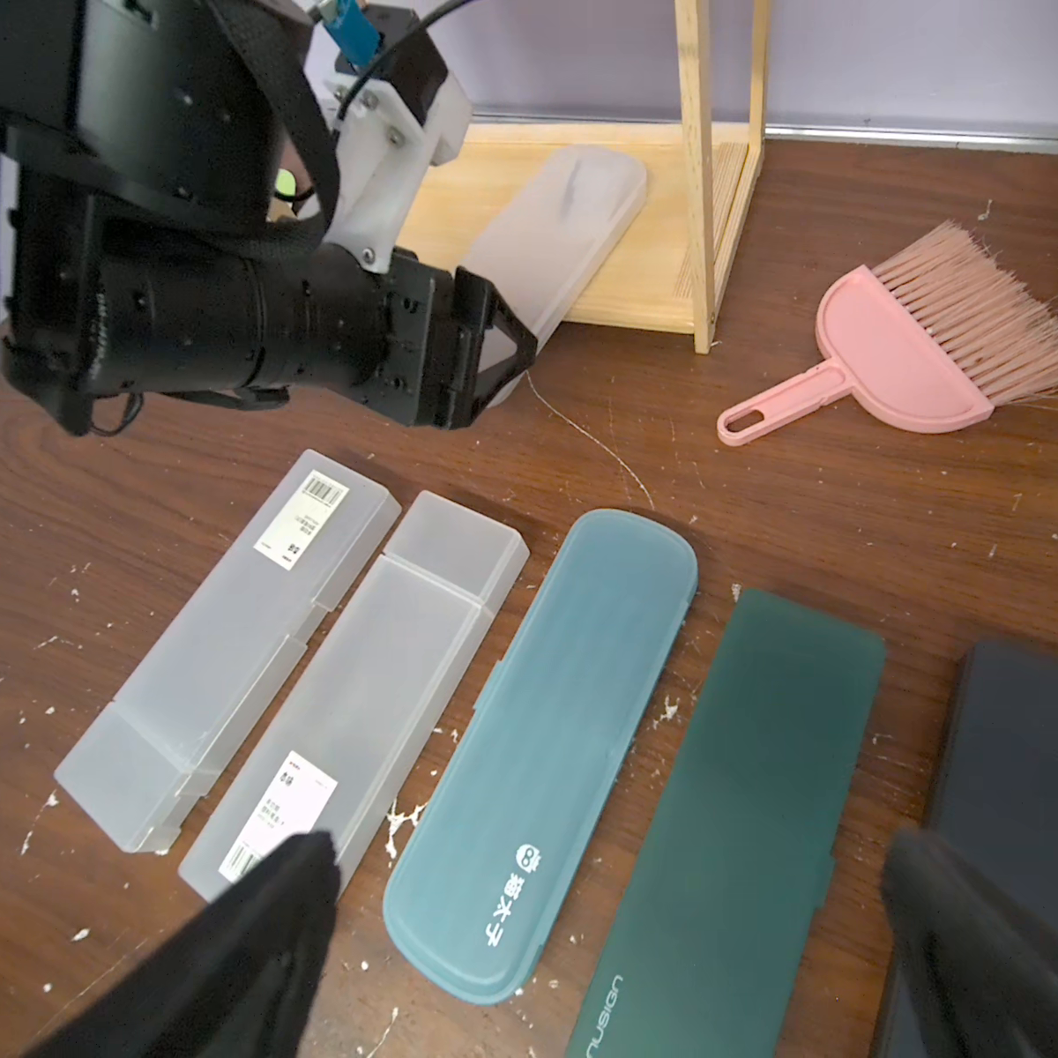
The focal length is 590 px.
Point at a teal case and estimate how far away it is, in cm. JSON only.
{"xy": [486, 868], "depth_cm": 26.7}
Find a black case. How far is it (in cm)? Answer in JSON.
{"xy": [1050, 755], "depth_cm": 23.9}
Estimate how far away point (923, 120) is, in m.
0.45
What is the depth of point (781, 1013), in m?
0.22
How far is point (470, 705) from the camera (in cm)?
32.5
